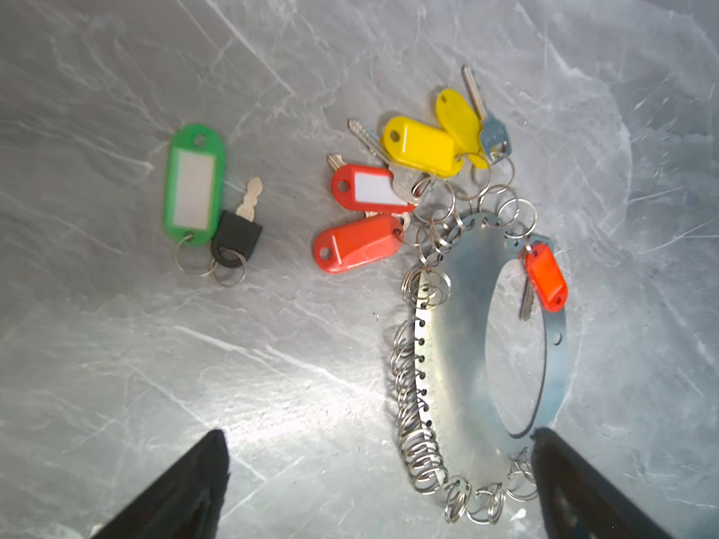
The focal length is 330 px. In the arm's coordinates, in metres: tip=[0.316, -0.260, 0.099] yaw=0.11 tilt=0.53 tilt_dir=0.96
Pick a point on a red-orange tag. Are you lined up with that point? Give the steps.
Red-orange tag: at (544, 273)
Going straight down, the gripper lands at: (320, 352)
Error right in the image ≈ 0.146 m
Error up in the image ≈ 0.034 m
Image right, in the arm's axes = (cos(yaw), sin(yaw)) = (cos(0.11), sin(0.11)) = (0.994, 0.110)
Image up, in the arm's axes = (-sin(yaw), cos(yaw)) = (-0.110, 0.994)
Move = error right × image right + error up × image up = 0.146 × (0.994, 0.110) + 0.034 × (-0.110, 0.994) = (0.141, 0.050) m
New position = tip + move = (0.316, -0.260) + (0.141, 0.050) = (0.457, -0.210) m
Length of the move = √(0.141² + 0.050²) = 0.150 m
Lined up (within 0.02 m)? 0.150 ≥ 0.02, so no
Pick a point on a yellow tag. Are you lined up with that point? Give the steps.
Yellow tag: at (421, 147)
Going straight down, the gripper lands at: (320, 352)
Error right in the image ≈ 0.053 m
Error up in the image ≈ 0.101 m
Image right, in the arm's axes = (cos(yaw), sin(yaw)) = (cos(0.11), sin(0.11)) = (0.994, 0.110)
Image up, in the arm's axes = (-sin(yaw), cos(yaw)) = (-0.110, 0.994)
Move = error right × image right + error up × image up = 0.053 × (0.994, 0.110) + 0.101 × (-0.110, 0.994) = (0.042, 0.106) m
New position = tip + move = (0.316, -0.260) + (0.042, 0.106) = (0.358, -0.154) m
Length of the move = √(0.042² + 0.106²) = 0.114 m
Lined up (within 0.02 m)? 0.114 ≥ 0.02, so no
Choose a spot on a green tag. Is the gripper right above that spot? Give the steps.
Green tag: at (196, 147)
Going straight down, the gripper lands at: (320, 352)
Error right in the image ≈ -0.053 m
Error up in the image ≈ 0.093 m
Image right, in the arm's axes = (cos(yaw), sin(yaw)) = (cos(0.11), sin(0.11)) = (0.994, 0.110)
Image up, in the arm's axes = (-sin(yaw), cos(yaw)) = (-0.110, 0.994)
Move = error right × image right + error up × image up = -0.053 × (0.994, 0.110) + 0.093 × (-0.110, 0.994) = (-0.063, 0.087) m
New position = tip + move = (0.316, -0.260) + (-0.063, 0.087) = (0.253, -0.173) m
Length of the move = √((-0.063)² + 0.087²) = 0.107 m
Lined up (within 0.02 m)? 0.107 ≥ 0.02, so no
